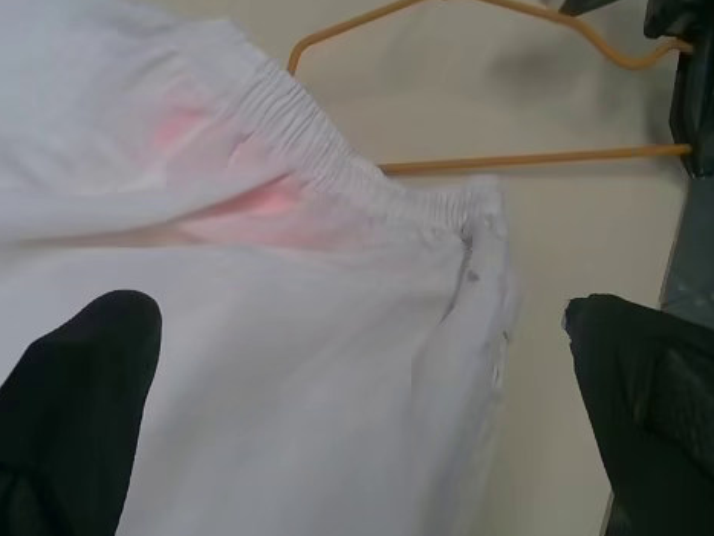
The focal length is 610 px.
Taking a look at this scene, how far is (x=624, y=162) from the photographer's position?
29.1 cm

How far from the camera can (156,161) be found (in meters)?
0.236

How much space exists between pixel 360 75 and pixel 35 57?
163mm

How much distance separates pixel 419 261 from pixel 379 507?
91 millimetres

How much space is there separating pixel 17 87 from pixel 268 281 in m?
0.162

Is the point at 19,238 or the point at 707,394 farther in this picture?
the point at 19,238

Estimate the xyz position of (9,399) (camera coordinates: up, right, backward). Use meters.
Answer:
(-0.015, -0.038, -0.064)

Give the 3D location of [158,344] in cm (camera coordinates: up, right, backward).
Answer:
(-1.3, -3.4, -10.2)

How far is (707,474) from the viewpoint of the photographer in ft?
0.217

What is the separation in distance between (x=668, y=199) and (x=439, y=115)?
0.368 ft

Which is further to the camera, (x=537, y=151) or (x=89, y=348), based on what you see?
(x=537, y=151)

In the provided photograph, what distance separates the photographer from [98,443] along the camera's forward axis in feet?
0.233

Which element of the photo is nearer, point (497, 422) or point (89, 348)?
point (89, 348)

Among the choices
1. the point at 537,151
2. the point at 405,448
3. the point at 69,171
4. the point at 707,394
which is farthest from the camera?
the point at 537,151

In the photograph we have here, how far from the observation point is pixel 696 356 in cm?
7.2

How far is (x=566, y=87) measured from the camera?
32.9 cm

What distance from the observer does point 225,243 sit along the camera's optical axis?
8.69 inches

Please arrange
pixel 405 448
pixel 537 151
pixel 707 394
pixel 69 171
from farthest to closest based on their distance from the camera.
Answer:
pixel 537 151
pixel 69 171
pixel 405 448
pixel 707 394

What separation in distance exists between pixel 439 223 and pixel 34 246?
15.2 centimetres

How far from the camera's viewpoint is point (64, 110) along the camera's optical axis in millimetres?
255

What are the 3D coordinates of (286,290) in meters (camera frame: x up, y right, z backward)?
(-0.008, -0.025, -0.213)

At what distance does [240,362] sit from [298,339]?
22mm

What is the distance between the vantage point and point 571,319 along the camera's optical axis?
10.4 centimetres
